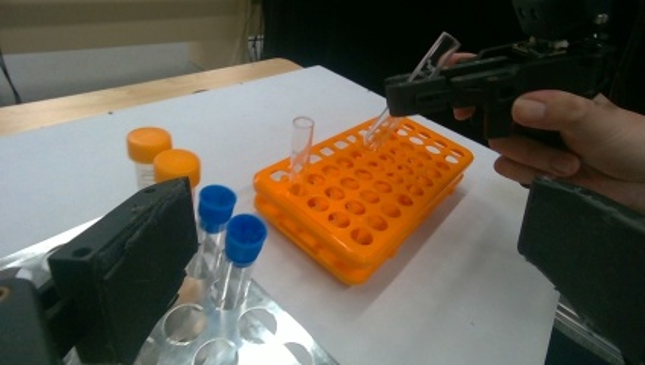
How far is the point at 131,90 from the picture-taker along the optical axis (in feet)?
1.610

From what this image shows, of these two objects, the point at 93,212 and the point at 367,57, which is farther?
the point at 367,57

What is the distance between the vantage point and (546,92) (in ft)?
0.666

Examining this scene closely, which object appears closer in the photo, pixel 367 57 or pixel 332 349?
pixel 332 349

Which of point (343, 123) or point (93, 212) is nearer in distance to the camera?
point (93, 212)

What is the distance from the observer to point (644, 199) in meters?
0.225

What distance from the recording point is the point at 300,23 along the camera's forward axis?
4.598 feet

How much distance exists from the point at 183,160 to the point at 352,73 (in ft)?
4.277

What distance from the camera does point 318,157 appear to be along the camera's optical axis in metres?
0.327

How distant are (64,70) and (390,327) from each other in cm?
203.2

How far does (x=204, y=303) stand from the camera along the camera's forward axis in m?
0.161

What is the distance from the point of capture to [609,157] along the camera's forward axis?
0.722 ft

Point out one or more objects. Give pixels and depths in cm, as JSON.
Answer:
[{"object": "orange rack", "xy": [365, 206], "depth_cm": 27.9}]

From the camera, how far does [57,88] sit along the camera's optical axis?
1.614 meters

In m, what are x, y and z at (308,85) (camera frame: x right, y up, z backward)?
(-0.025, 0.168, -0.574)

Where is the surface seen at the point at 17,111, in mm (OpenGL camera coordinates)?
(-369, 86, -397)

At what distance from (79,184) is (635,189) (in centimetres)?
44.5

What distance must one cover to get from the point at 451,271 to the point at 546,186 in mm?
247
